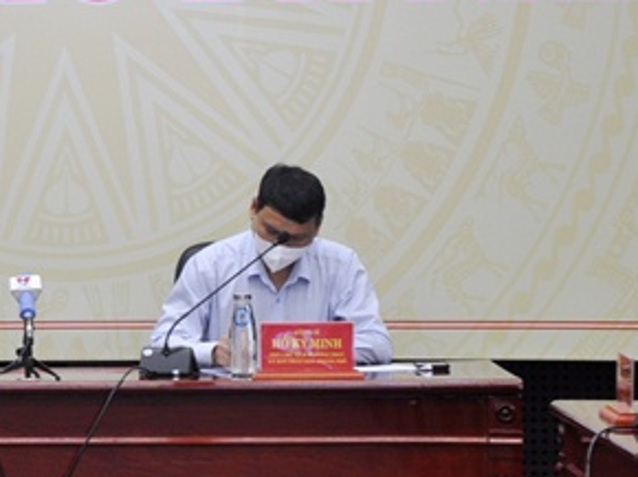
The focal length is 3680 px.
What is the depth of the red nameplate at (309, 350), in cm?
726.6
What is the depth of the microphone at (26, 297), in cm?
758.5
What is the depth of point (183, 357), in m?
7.341
